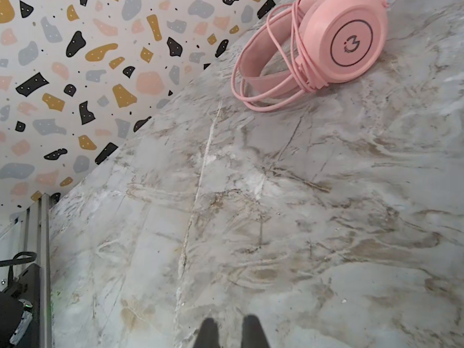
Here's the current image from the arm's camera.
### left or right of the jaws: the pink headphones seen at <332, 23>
The answer is right.

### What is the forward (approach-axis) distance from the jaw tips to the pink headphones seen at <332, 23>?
Roughly 12.0 inches.

